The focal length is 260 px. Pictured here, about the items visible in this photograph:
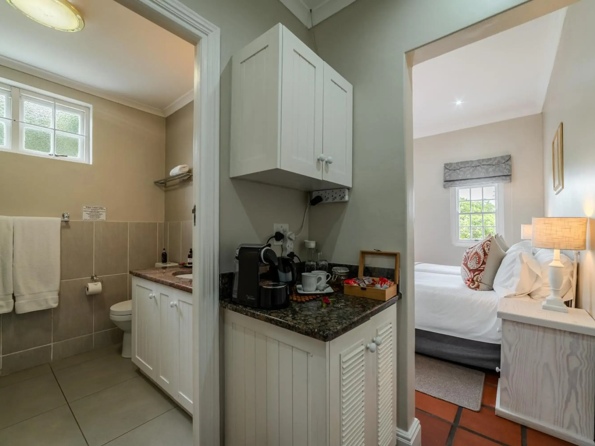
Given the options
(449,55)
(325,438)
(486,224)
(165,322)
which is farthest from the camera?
(486,224)

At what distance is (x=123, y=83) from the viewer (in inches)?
99.6

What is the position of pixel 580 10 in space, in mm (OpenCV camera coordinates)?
(1965, -1476, 1867)

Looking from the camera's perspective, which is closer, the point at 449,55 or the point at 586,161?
the point at 586,161

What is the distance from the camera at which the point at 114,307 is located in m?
2.33

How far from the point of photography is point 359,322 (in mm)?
1002

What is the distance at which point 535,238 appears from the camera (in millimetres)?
1822

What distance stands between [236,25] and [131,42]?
1234mm

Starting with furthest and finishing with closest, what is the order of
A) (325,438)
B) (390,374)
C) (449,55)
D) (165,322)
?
(449,55), (165,322), (390,374), (325,438)

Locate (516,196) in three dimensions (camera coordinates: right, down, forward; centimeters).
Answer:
(331, -40, 404)

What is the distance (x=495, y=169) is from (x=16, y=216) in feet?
18.9

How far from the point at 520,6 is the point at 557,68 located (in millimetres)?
2279

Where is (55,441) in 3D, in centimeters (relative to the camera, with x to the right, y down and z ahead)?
(-136, 123, 146)

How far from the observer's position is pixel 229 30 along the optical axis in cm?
130

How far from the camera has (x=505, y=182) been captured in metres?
4.09

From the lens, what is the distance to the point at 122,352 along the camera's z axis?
8.16 ft

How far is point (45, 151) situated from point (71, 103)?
53 cm

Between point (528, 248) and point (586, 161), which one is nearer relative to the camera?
point (586, 161)

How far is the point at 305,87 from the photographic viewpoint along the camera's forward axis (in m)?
1.22

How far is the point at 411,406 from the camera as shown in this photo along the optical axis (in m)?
1.44

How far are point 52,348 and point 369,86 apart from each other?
130 inches

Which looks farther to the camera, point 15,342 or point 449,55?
point 449,55

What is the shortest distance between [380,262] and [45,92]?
322 centimetres
